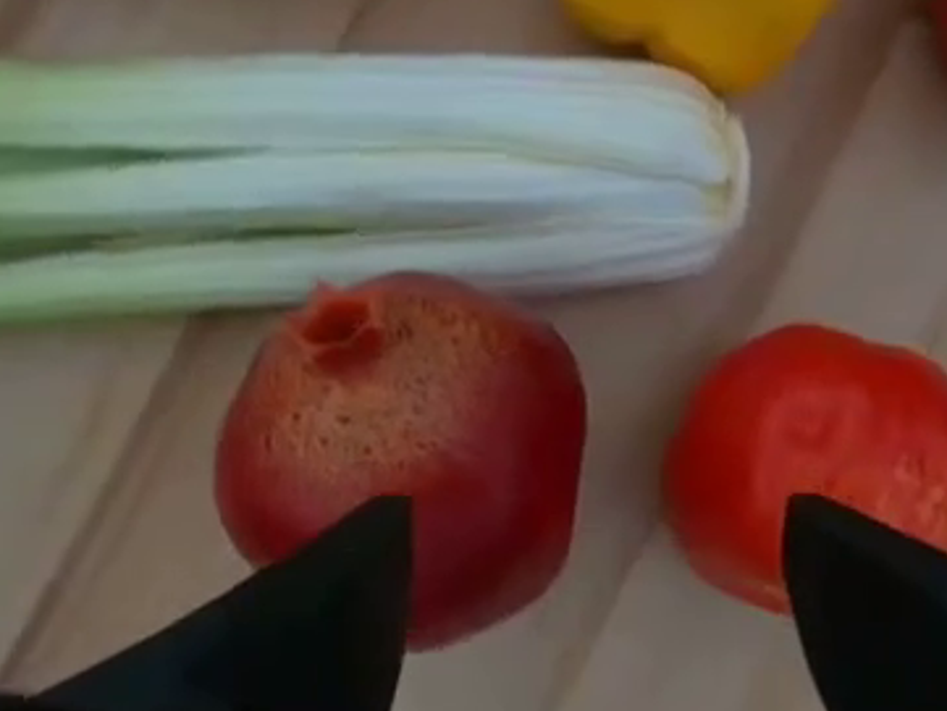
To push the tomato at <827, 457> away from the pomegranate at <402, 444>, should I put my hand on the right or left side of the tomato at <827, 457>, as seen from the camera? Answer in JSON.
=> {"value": "left"}
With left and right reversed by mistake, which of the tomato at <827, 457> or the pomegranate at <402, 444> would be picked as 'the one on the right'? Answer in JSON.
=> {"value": "the pomegranate"}
